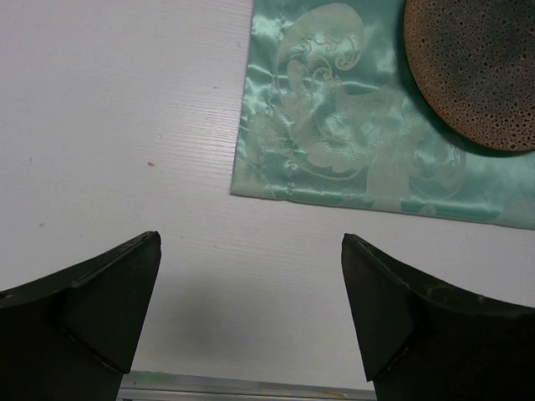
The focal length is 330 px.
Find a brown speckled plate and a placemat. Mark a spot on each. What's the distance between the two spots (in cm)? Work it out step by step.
Brown speckled plate: pixel (471, 48), depth ≈ 35.3 cm
Placemat: pixel (340, 131), depth ≈ 34.2 cm
Offset in the image plane ≈ 17.3 cm
Depth offset = 35.3 − 34.2 = 1.1 cm
Straight-line distance = √(offset in the image plane² + depth offset²) = √(17.3² + 1.1²) = 17.3 cm
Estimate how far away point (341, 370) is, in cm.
34.4
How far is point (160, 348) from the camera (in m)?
0.33
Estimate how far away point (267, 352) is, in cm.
33.7
